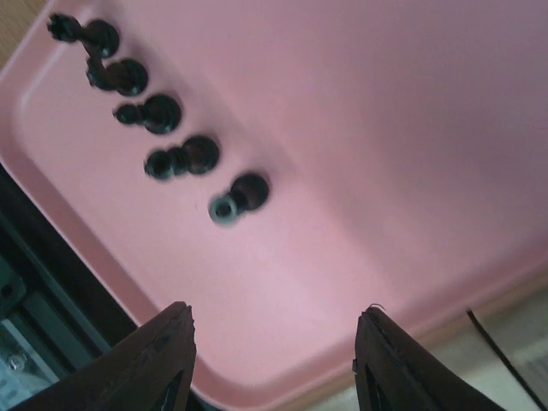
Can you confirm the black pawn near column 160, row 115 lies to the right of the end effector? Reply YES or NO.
NO
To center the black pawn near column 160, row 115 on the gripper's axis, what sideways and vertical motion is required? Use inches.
left: 2.1, then up: 1.7
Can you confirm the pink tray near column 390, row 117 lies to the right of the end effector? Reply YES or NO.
YES
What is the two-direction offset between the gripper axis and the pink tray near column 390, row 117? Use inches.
right: 1.8, then up: 1.7
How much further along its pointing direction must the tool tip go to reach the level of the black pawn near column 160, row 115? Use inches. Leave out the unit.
3.2
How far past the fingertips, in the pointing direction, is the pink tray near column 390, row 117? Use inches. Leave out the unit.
2.8
